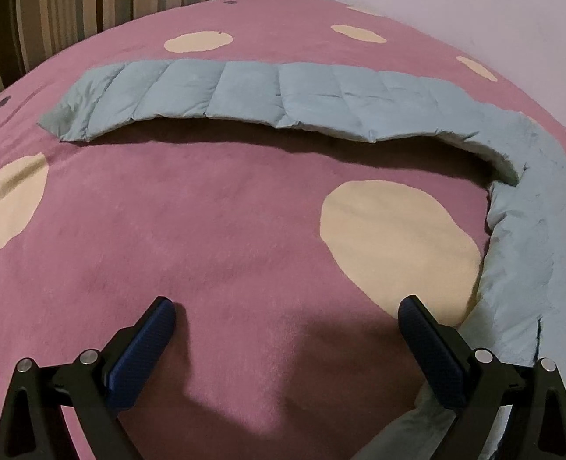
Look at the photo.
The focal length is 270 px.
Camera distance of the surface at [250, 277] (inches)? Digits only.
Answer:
4.6
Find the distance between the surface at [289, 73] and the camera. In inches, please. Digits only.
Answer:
8.7
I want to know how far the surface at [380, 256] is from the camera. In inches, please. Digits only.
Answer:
5.1
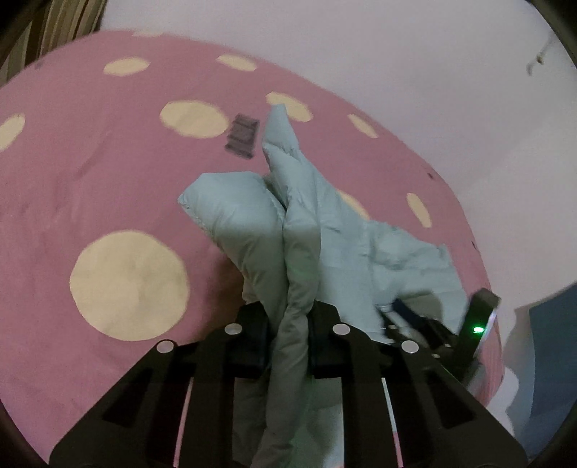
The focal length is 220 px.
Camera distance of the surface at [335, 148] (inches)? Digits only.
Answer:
16.2
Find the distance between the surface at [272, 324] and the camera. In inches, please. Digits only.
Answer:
3.6
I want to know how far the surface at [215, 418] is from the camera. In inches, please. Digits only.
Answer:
1.5
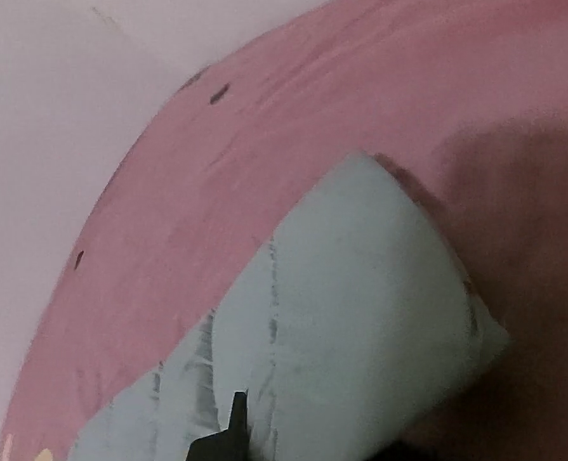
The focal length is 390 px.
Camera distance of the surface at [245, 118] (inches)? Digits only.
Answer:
14.4
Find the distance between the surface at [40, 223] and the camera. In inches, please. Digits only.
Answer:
24.5
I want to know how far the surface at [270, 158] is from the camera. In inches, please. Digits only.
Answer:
11.0
